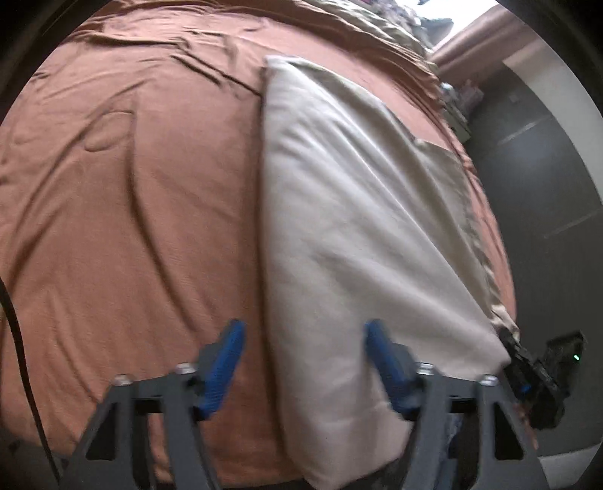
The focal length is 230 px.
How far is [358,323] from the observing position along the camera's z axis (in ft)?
0.392

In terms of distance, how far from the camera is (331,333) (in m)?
0.112

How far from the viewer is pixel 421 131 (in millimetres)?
421

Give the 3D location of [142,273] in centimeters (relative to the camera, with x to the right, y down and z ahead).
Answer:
(-9.4, 0.8, 11.2)

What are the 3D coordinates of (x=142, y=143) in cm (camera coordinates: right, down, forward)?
(-12.1, -8.8, 12.7)

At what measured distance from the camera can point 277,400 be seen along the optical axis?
0.126 metres

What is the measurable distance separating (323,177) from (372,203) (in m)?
0.039

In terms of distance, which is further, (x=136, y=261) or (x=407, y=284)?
(x=407, y=284)

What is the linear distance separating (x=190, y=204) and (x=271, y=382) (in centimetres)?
12.6

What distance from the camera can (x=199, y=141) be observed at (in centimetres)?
15.4

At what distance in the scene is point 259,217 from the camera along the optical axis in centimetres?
16.1

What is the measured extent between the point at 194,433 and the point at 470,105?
1.939 metres

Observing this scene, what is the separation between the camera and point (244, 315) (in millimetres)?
136

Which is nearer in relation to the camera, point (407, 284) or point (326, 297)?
point (326, 297)

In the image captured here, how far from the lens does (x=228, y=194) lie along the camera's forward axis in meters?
0.154

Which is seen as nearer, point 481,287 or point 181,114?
point 181,114

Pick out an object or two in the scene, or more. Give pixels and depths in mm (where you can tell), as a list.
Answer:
- large beige garment [358, 225]: 140 mm
- black cable [19, 357]
- brown bedspread [132, 207]: 117 mm

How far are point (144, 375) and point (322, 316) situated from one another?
0.351ft
